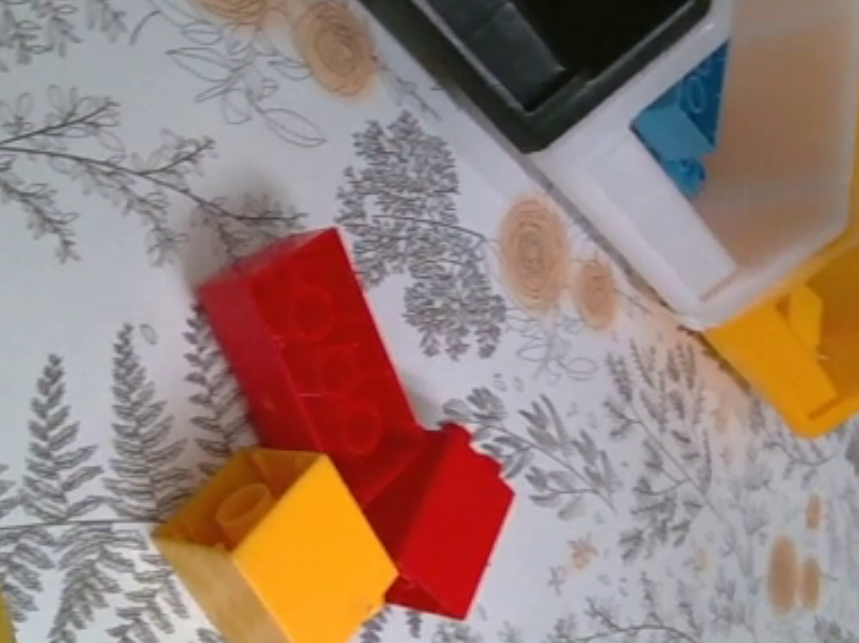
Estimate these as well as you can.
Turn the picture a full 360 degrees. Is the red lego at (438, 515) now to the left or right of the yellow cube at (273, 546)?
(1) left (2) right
2
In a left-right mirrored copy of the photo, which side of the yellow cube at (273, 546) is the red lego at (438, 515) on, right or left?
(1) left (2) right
1
